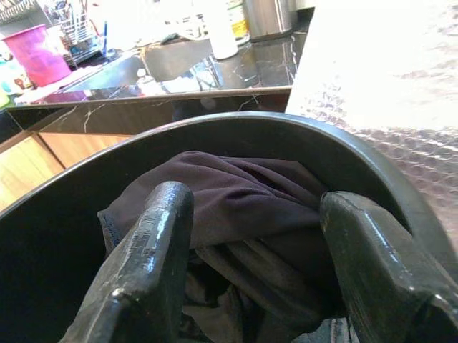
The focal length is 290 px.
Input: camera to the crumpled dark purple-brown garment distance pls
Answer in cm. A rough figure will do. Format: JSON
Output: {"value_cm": 15}
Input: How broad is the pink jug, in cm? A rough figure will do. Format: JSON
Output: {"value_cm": 14}
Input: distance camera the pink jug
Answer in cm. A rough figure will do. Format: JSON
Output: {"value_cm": 111}
